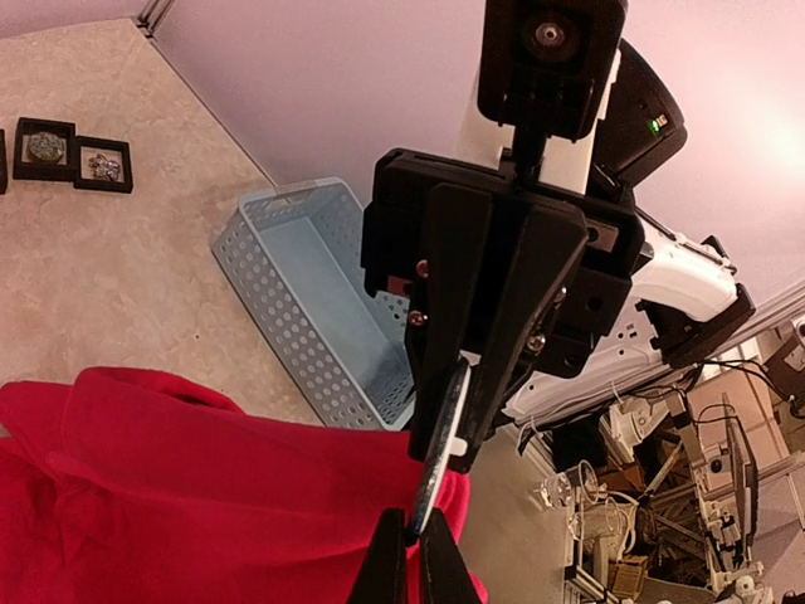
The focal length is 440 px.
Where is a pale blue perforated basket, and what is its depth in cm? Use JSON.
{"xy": [286, 251], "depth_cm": 56.4}
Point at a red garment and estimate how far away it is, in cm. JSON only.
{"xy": [113, 525], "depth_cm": 21.0}
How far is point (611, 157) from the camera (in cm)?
18.4
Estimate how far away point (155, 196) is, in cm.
43.9
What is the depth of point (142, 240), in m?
0.405
